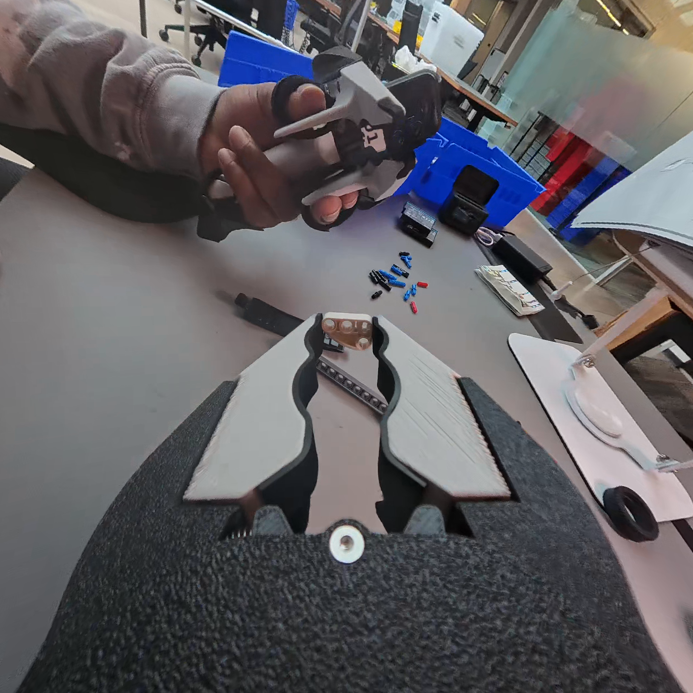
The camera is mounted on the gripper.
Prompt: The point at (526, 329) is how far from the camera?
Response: 434 mm from the camera.

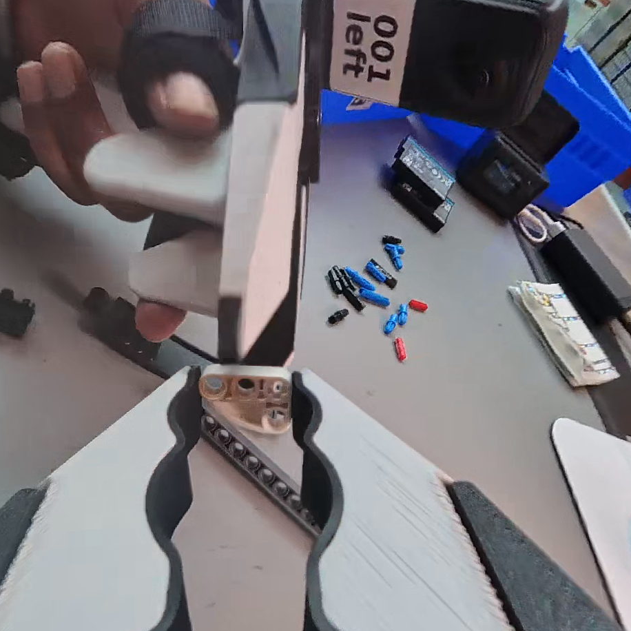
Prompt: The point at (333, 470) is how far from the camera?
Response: 96 mm from the camera.

